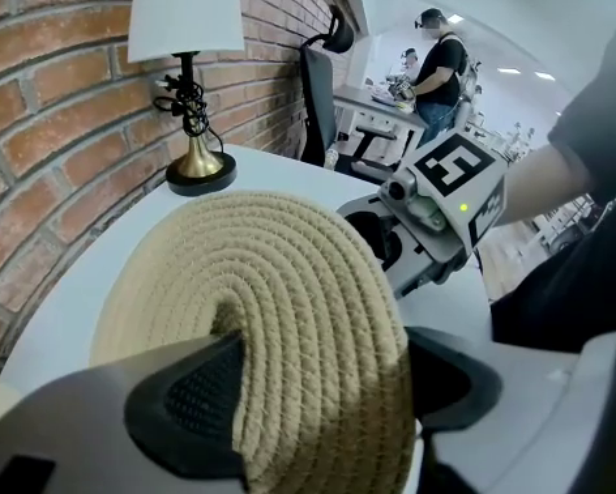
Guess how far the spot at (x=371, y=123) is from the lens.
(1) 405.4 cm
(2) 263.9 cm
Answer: (2)
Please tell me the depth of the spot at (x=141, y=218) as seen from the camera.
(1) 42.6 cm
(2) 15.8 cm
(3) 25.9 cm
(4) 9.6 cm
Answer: (3)
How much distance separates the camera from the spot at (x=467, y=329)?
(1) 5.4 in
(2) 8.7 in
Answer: (2)
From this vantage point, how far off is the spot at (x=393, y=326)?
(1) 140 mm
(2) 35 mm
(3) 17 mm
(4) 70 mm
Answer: (4)
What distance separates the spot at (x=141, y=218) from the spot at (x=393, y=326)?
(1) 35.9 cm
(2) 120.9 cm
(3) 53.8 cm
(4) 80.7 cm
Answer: (1)
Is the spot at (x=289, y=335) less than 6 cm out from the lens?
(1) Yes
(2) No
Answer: (2)
